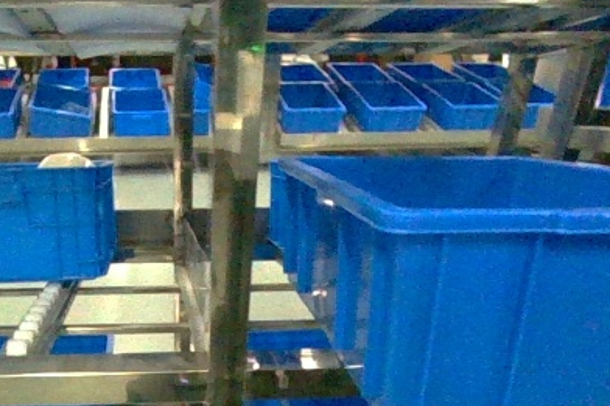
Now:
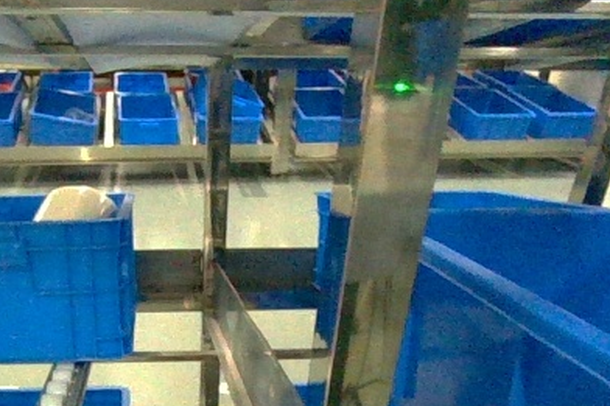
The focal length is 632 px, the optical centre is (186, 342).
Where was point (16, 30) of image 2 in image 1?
[13, 20]
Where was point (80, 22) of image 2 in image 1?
[61, 14]
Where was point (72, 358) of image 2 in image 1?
[59, 277]
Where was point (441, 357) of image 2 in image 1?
[318, 248]
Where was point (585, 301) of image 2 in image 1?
hidden
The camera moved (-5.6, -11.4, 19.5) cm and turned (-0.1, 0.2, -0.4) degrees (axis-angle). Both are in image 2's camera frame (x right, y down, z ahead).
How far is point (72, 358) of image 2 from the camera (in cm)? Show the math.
In image 1: (59, 277)
Lens distortion: small
With the camera's turn undone = (59, 277) rotated by (0.1, -0.2, 0.4) degrees = (57, 275)
Shift in y = 275 − 358 = -83 px
Pixels from centre = 275 − 342 = -67 px
Depth = (focal length × move down − pixels from centre × move ahead) ÷ shift = (632 × (-11.4) − (-67) × 19.5) ÷ (-83) = (-7204.8 − (-1306.5)) ÷ (-83) = -5898.3 ÷ (-83) = 71.1 cm
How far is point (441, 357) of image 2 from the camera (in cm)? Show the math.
In image 1: (318, 248)
Lens distortion: small
With the camera's turn undone = (318, 248) rotated by (0.1, -0.2, 0.4) degrees = (316, 248)
Shift in x = 316 − 441 = -125 px
Pixels from centre = 316 − 186 = 130 px
Depth = (focal length × move right − pixels from centre × move ahead) ÷ shift = (632 × (-5.6) − 130 × 19.5) ÷ (-125) = (-3539.2 − 2535) ÷ (-125) = -6074.2 ÷ (-125) = 48.6 cm
